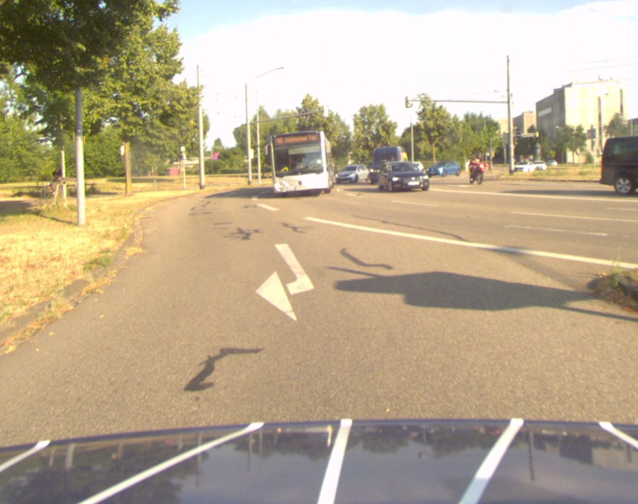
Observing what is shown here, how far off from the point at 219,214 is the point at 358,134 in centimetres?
4504

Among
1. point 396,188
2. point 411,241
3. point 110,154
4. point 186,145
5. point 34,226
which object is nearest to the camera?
point 411,241

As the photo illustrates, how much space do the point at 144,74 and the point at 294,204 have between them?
1081cm

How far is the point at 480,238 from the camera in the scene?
962cm

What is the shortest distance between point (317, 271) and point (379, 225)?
4.63 metres

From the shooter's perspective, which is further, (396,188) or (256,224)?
(396,188)

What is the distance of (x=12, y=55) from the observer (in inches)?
408

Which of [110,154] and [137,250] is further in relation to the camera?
[110,154]

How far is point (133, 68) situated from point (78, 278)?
20643 mm

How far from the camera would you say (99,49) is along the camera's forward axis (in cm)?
1070

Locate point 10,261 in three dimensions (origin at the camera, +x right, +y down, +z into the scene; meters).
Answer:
(-5.40, 0.11, 9.36)

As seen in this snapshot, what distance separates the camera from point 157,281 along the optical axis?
7930 millimetres

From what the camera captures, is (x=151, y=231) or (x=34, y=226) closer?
(x=151, y=231)

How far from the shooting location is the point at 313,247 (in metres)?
10.00

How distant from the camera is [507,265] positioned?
24.6 feet

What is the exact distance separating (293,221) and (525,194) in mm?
9323

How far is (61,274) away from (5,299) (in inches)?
53.2

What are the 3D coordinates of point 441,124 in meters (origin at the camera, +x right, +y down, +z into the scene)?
(16.14, -16.75, 63.68)

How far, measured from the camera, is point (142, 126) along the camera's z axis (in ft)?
85.5

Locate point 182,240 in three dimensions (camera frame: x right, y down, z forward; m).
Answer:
(-3.11, -0.33, 11.94)

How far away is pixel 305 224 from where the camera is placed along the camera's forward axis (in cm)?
1366

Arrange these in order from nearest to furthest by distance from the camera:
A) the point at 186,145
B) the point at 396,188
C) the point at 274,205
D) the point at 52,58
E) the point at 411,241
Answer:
the point at 411,241 < the point at 52,58 < the point at 274,205 < the point at 396,188 < the point at 186,145

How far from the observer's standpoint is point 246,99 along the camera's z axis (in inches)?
1622
